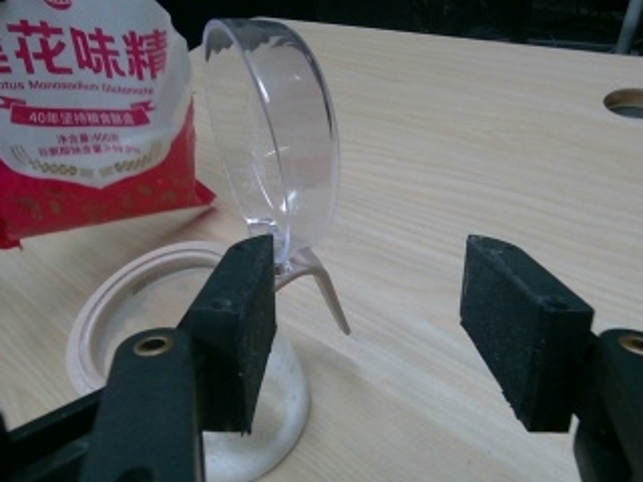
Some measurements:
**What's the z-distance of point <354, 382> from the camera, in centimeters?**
23.6 centimeters from the camera.

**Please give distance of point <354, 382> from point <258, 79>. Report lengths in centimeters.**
The distance is about 17.3 centimeters.

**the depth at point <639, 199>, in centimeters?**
The camera is 28.5 centimeters from point <639, 199>.

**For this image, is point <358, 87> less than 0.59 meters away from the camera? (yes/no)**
yes

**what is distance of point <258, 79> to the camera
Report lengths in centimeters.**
11.6 centimeters, roughly.

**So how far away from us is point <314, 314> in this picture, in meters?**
The camera is 0.272 meters from point <314, 314>.

